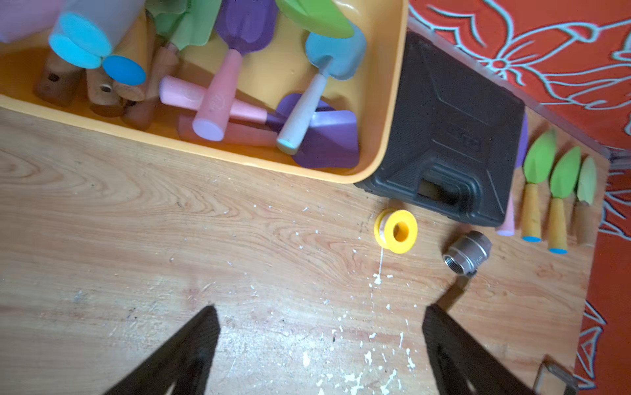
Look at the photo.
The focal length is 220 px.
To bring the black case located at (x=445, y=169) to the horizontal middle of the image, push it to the left.
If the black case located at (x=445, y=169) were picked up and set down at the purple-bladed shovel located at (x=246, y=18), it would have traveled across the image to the left.
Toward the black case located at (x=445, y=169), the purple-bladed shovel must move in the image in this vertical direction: down.
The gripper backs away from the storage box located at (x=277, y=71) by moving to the right.
